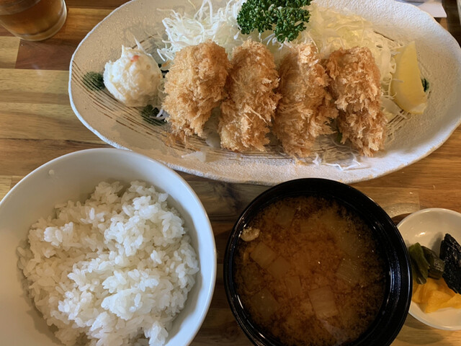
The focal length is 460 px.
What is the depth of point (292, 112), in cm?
31.4
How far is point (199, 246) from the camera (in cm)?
27.4
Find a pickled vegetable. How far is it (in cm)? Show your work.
Pixel: (418, 263)
Edge pixels: (414, 244), (423, 282)
Apparent span = sqrt((423 - 414)**2 + (282 - 244)**2) = 39 px
True span ~ 2.5 cm
Distance from the camera = focal length * true span / apparent span = 460 * 2.5 / 39 = 29.5 cm
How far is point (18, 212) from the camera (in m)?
0.266
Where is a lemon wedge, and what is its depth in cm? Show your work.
Pixel: (408, 81)
Edge pixels: (405, 46), (411, 112)
Apparent span = sqrt((411 - 405)**2 + (112 - 46)**2) = 66 px
True span ~ 4.8 cm
Distance from the camera = focal length * true span / apparent span = 460 * 4.8 / 66 = 33.5 cm
